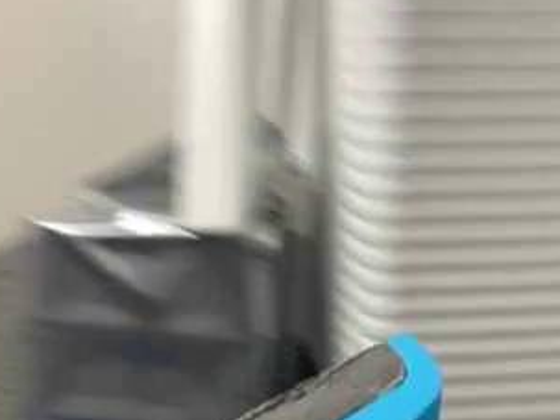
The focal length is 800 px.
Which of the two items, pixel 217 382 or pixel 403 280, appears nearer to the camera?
pixel 403 280

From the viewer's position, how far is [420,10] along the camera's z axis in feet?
0.771

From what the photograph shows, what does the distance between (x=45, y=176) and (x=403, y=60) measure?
63.6cm

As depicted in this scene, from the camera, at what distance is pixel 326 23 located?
0.969 feet

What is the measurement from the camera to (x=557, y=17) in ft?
0.769

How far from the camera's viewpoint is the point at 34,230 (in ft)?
0.895

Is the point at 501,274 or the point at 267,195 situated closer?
the point at 501,274

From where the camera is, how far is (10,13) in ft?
2.577

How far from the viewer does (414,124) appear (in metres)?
0.240

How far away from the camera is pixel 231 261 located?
267mm

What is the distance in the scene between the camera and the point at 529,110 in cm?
23.9

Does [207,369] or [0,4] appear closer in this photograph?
[207,369]

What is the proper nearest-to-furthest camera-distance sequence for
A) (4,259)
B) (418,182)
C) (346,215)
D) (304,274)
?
(418,182) < (346,215) < (304,274) < (4,259)

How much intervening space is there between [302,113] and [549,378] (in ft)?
0.522

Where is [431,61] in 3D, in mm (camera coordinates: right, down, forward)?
(44, -43, 238)

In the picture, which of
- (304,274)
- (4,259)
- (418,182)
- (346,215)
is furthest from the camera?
(4,259)

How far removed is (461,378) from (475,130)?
0.255 feet

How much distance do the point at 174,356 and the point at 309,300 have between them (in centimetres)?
7.3

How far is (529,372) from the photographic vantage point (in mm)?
251

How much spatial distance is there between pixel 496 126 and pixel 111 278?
0.134 metres

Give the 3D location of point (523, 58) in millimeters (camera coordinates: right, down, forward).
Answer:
(71, -44, 237)

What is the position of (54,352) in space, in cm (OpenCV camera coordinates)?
(-7.8, 5.0, 28.0)

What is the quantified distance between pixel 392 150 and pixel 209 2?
0.077 meters
